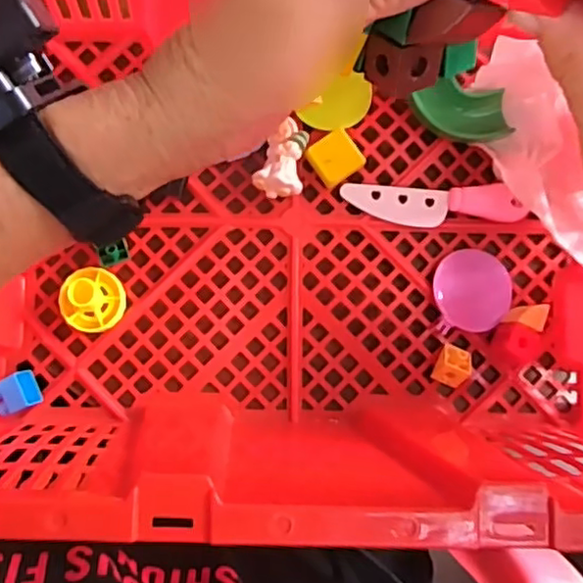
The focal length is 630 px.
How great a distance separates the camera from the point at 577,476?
0.350m

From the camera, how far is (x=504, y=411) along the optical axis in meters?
0.458

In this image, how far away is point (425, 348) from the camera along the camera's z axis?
0.453m

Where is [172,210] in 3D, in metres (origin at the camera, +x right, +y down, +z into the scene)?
(-0.085, -0.058, 0.441)

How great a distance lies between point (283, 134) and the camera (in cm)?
43.7

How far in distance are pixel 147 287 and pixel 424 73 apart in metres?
0.251

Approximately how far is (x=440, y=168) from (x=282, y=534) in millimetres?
295

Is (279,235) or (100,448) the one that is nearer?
(100,448)

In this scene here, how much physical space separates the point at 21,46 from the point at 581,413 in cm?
42.3

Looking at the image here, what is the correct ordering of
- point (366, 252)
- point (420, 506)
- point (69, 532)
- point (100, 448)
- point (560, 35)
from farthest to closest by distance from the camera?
point (366, 252), point (100, 448), point (420, 506), point (69, 532), point (560, 35)

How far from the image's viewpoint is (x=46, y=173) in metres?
0.217

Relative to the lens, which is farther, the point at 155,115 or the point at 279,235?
the point at 279,235

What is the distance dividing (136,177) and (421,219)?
271mm

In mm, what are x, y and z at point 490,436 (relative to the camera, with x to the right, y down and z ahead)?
(129, 95, 433)

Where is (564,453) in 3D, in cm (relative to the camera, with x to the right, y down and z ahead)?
(15.7, 9.4, 38.9)

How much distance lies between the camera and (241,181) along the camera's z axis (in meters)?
0.451

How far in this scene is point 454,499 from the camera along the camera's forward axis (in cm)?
30.3

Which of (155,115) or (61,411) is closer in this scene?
(155,115)

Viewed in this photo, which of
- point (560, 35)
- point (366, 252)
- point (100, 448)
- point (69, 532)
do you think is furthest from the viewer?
point (366, 252)

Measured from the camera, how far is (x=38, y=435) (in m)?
0.369

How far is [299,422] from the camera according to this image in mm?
437

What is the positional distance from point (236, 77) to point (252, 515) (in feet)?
0.603

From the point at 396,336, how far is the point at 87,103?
0.291 metres
